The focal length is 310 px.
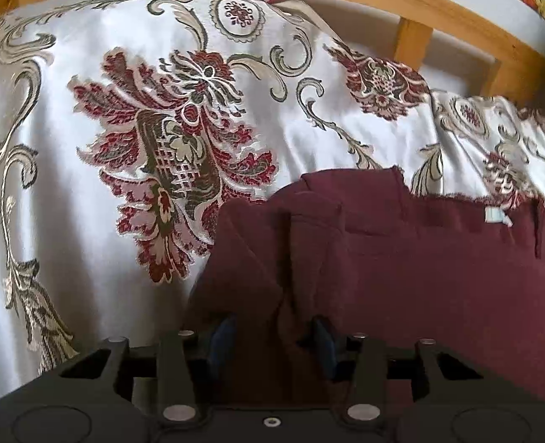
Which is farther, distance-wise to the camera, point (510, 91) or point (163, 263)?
point (510, 91)

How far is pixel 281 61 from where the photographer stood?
30.3 centimetres

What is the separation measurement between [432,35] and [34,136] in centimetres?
48.0

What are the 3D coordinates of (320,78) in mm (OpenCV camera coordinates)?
(52, -157, 318)

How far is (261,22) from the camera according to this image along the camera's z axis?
291mm

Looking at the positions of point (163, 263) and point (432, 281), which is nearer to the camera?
point (163, 263)

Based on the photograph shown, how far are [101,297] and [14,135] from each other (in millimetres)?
102

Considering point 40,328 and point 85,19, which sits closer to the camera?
point 40,328

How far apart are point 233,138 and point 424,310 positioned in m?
0.180

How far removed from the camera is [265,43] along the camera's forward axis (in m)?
0.292

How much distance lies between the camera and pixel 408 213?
229 millimetres

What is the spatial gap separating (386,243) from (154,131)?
0.548ft

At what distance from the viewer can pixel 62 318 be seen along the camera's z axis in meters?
0.110

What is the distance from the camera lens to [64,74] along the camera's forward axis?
150mm

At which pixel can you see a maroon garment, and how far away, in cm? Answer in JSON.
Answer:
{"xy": [436, 276], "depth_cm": 18.9}

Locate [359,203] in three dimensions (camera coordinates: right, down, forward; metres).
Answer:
(0.062, -0.013, 0.221)

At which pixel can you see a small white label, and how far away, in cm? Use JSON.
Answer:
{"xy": [497, 216], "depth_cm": 22.6}

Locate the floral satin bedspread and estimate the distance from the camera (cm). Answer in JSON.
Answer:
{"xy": [58, 218], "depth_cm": 12.4}

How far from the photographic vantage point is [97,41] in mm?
175

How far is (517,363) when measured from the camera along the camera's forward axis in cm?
15.3
